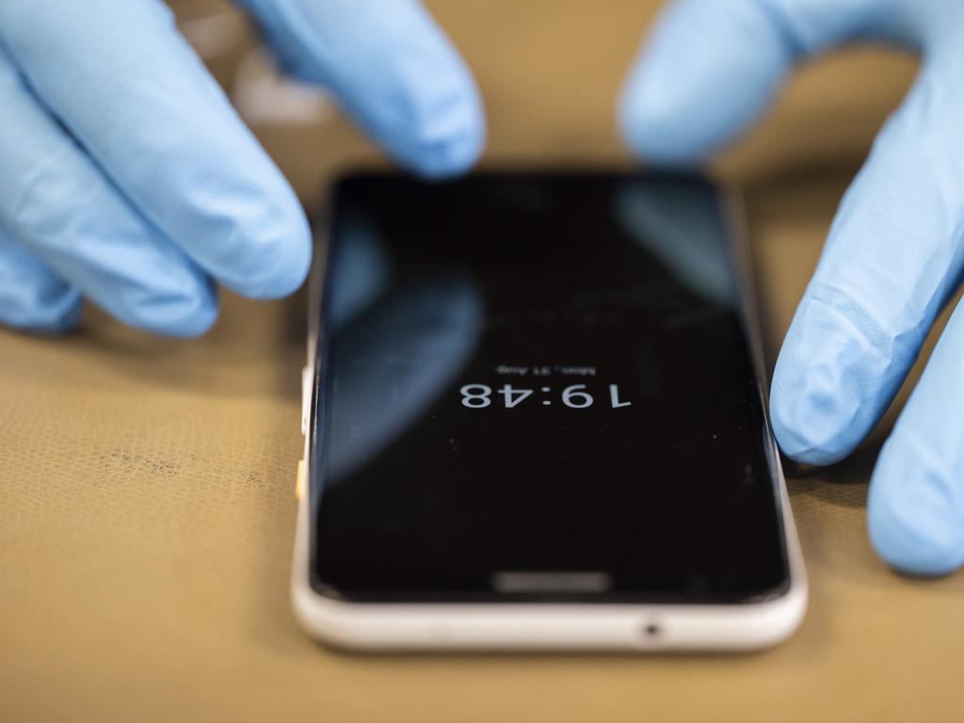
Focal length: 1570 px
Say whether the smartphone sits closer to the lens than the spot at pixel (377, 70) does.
yes
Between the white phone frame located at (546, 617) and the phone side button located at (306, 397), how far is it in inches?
About 2 in, straight-line.
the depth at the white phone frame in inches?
It's 8 in away.
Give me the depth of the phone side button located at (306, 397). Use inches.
The camera is 9 in from the phone side button located at (306, 397).
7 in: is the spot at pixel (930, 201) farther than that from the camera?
yes
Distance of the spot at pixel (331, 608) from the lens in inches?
I'd say 8 in.
